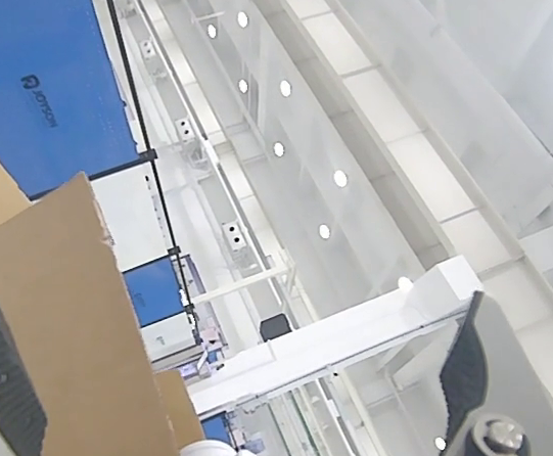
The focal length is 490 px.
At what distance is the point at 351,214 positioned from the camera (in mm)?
8918

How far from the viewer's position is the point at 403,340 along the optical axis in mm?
7280

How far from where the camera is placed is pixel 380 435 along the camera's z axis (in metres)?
7.928

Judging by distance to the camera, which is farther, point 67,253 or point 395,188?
point 395,188

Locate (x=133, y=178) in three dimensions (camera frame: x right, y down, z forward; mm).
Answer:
(-1008, -355, 3434)

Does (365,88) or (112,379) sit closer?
(112,379)

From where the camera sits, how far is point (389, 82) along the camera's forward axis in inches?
320.36

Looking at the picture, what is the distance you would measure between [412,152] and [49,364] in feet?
25.408

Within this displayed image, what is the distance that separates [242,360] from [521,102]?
199.24 inches

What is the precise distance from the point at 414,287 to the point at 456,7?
3.823m

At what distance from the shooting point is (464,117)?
7237 mm

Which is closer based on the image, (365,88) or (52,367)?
(52,367)

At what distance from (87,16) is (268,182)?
24.694 ft

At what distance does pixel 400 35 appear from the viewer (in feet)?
25.672

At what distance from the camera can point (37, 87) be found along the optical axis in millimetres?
2584

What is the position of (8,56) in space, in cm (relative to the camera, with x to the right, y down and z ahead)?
(-133.8, -86.6, 238.0)

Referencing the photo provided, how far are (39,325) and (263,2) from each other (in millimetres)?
10457

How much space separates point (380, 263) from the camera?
856.0cm

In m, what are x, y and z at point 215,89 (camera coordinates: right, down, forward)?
(-1.227, -2.778, 10.015)

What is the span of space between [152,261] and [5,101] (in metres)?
2.070

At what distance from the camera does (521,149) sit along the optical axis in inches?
259.35
